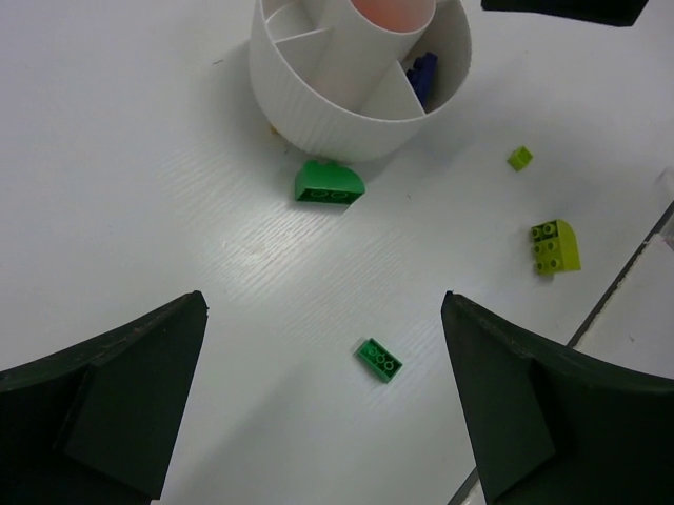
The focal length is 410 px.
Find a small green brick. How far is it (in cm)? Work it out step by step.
Pixel: (375, 357)
Opposite edges: (363, 343), (394, 375)
Span in the image = √((394 - 363)² + (375 - 343)²) = 45 px
True span ≈ 3.4 cm
Distance from the camera = focal length × true span / span in the image = 410 × 3.4 / 45 = 31.0 cm
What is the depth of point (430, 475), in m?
0.32
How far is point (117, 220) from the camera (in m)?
0.28
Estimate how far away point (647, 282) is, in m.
0.42
